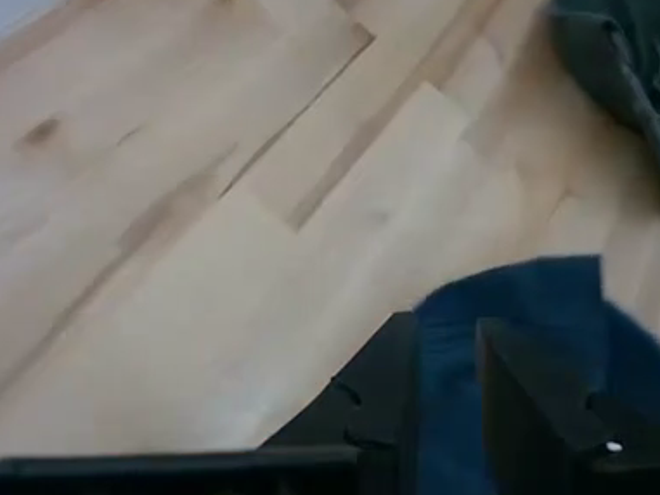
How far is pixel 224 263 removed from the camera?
0.984ft

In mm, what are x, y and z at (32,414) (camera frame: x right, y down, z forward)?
(-124, 70, 253)

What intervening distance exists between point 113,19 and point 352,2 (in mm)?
156

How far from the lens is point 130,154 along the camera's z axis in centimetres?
30.3

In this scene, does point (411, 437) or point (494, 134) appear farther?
point (494, 134)

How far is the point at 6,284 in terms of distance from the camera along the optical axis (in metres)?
0.27

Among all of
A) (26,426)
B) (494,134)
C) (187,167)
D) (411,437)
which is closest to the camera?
(411,437)

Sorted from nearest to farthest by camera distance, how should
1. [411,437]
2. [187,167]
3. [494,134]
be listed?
1. [411,437]
2. [187,167]
3. [494,134]

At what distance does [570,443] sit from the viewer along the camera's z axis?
6.0 centimetres

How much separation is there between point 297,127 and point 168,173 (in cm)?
8.1

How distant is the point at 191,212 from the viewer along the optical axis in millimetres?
304

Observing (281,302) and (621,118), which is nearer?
(281,302)

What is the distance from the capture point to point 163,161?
30.8 centimetres

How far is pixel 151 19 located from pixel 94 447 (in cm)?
22.9

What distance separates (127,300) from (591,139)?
0.36 metres

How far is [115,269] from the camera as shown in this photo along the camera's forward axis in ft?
0.93

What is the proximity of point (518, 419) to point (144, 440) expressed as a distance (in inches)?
8.79

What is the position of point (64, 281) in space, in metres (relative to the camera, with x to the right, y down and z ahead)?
(-0.120, 0.015, 0.274)

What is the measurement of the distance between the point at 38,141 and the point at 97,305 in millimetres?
87

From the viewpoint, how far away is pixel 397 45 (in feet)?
1.28

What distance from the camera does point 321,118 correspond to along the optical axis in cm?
34.9

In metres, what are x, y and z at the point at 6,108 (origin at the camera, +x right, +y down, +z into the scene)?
(-0.155, -0.068, 0.291)

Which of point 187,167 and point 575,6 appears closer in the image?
point 187,167
